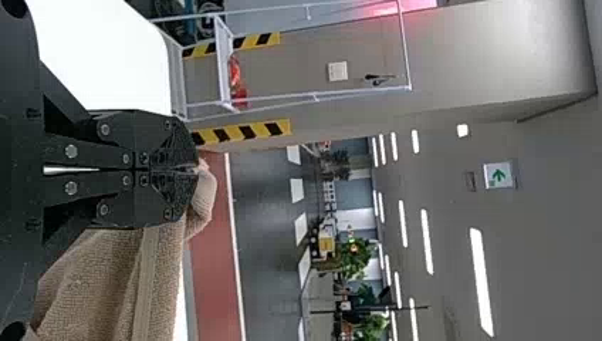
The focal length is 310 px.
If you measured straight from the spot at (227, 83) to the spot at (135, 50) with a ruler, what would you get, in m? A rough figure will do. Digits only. 1.43
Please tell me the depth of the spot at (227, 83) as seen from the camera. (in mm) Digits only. 1883
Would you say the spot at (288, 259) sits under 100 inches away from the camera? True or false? false
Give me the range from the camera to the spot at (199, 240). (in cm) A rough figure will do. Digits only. 237
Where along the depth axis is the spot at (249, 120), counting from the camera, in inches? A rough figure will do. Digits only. 83
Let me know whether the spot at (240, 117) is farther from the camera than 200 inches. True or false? false
